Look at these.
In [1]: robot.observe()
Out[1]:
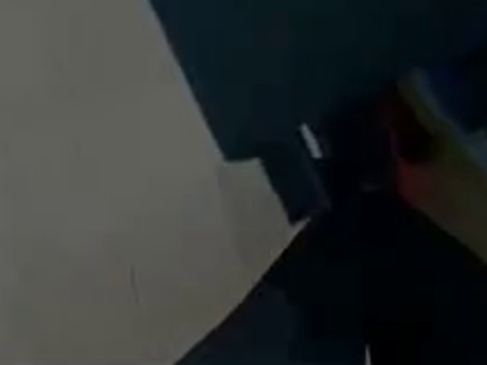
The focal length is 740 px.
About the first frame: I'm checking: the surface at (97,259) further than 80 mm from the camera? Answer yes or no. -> Yes.
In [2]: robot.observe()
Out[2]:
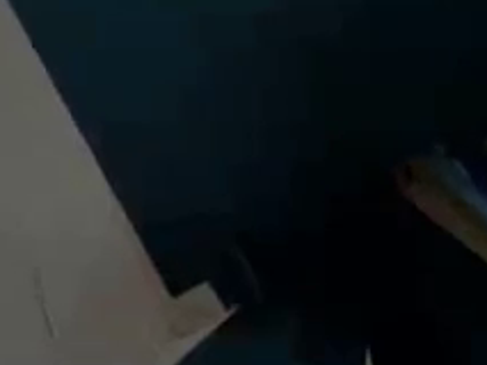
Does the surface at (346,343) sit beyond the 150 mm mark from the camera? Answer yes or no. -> No.
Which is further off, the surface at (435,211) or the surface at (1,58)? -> surface at (1,58)
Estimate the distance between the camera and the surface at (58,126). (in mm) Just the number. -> 124
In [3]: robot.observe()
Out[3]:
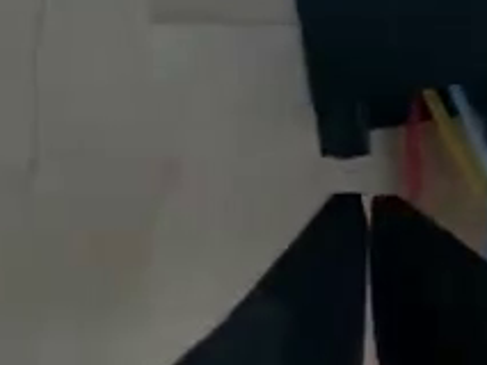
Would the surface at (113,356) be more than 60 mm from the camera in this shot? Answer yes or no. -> Yes.
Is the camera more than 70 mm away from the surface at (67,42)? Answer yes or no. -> Yes.
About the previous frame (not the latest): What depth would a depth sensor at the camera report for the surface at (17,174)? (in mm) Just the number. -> 126
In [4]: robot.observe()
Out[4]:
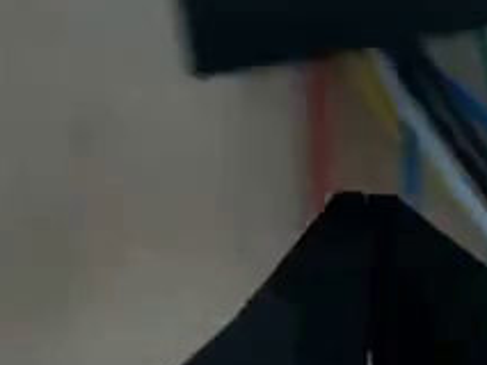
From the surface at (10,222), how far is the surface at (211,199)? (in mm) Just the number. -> 35
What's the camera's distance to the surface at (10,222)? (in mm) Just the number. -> 131
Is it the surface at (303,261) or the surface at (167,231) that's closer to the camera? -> surface at (303,261)
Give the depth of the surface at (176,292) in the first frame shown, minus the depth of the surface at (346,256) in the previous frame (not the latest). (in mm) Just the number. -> 33
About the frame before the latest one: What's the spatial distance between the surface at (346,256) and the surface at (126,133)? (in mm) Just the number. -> 62
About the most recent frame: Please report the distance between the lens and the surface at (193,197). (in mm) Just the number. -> 130
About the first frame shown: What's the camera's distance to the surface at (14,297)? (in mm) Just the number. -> 124
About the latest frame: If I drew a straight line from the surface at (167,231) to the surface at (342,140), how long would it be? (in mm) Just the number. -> 34
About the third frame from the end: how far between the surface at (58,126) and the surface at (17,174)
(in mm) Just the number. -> 11
